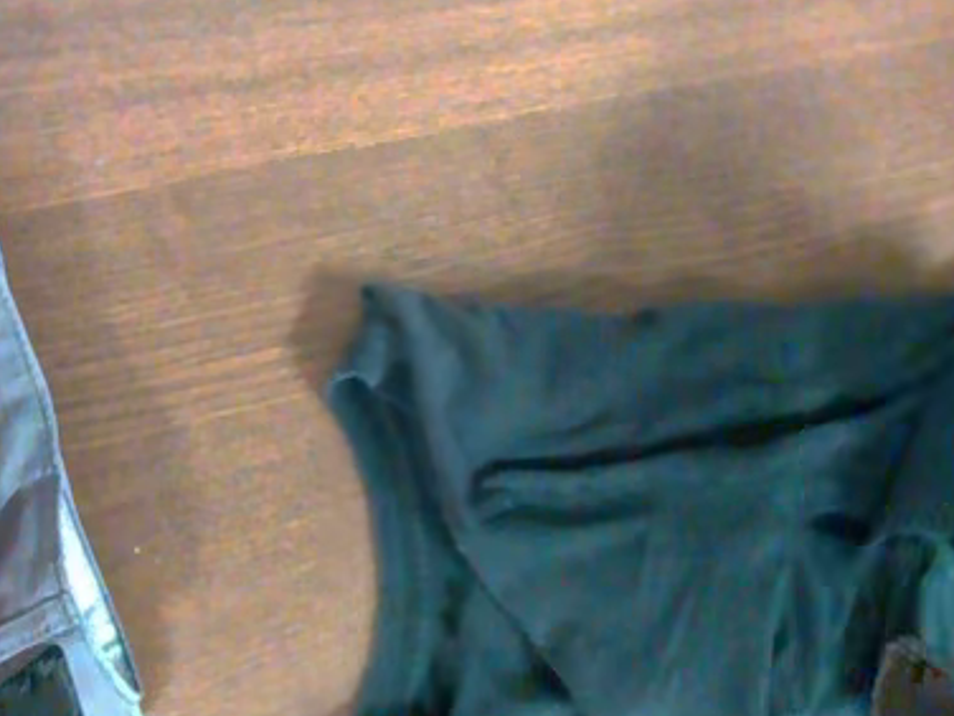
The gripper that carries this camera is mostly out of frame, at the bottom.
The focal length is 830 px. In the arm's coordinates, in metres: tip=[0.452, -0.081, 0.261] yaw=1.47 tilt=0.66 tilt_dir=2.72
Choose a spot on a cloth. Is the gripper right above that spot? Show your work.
Cloth: at (701, 493)
Going straight down, the gripper lands at: (328, 569)
Gap right in the picture ≈ 0.169 m
Gap up in the picture ≈ 0.035 m
Picture right, in the arm's axes = (cos(yaw), sin(yaw)) = (cos(1.47), sin(1.47)) = (0.101, 0.995)
Picture up, in the arm's axes = (-sin(yaw), cos(yaw)) = (-0.995, 0.101)
Move = gap right * picture right + gap up * picture up = 0.169 * (0.101, 0.995) + 0.035 * (-0.995, 0.101) = (-0.018, 0.172) m
Target = tip + move = (0.452, -0.081) + (-0.018, 0.172) = (0.434, 0.091) m
Distance to move = sqrt((-0.018)^2 + 0.172^2) = 0.173 m
Lined up (within 0.02 m)? 0.173 >= 0.02, so no
